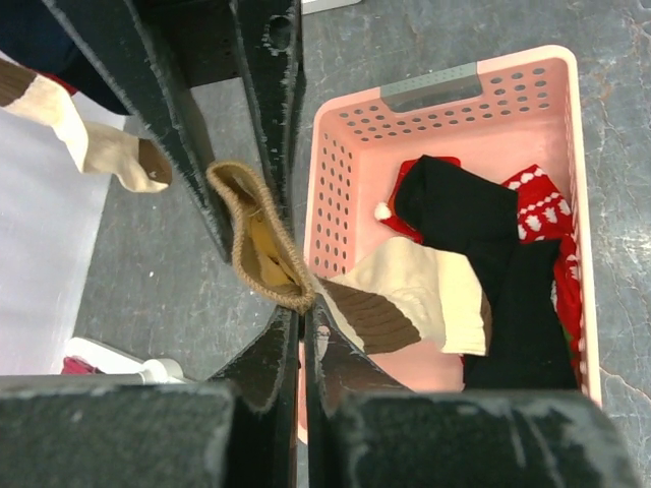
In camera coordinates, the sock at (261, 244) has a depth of 14 cm.
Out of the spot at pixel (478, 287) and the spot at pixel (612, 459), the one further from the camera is the spot at pixel (478, 287).
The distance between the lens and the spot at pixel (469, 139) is 41 cm.
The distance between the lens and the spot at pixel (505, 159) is 39 cm.
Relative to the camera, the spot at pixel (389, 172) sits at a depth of 45 cm.
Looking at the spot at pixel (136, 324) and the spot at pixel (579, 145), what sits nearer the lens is the spot at pixel (579, 145).
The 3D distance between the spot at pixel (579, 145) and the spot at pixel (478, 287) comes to 12 cm.
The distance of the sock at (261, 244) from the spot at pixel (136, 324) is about 51 cm.
